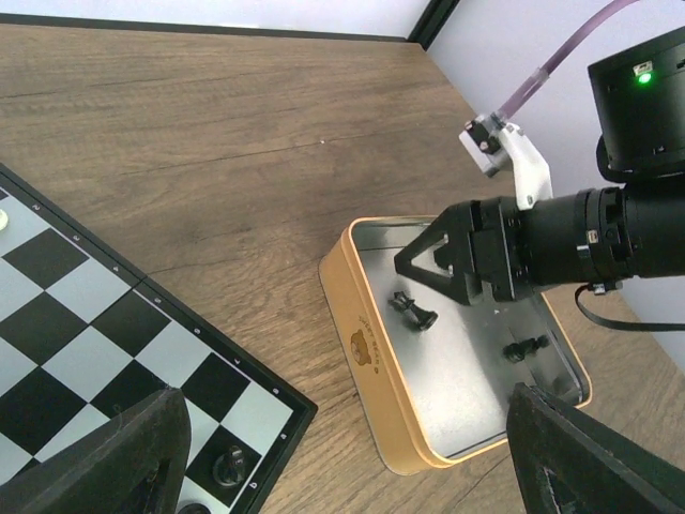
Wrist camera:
- Tell me the distance between the camera and the point at 451,495. Use metres.
- 0.303 m.
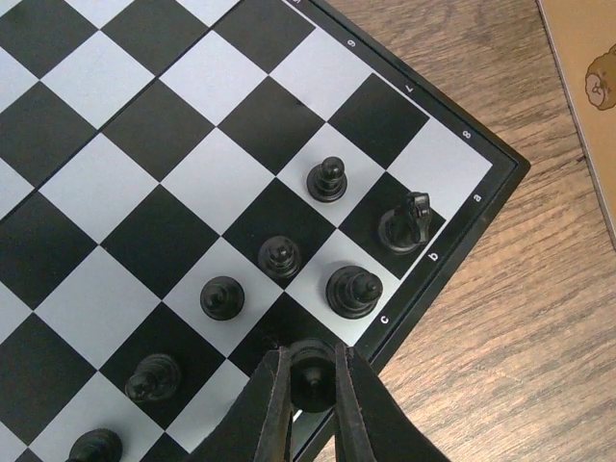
- Tell me the distance between the camera and the point at 447,81. Use metres.
- 0.182 m.
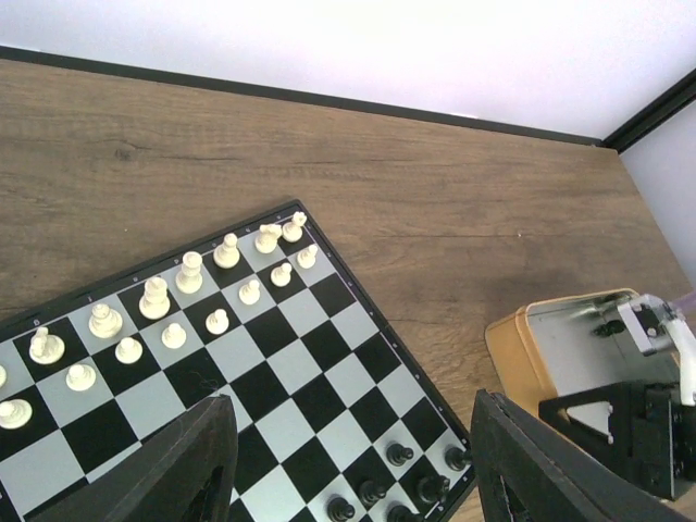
- Tell me the distance between the camera and the point at 498,116. Use metres.
- 0.641 m.
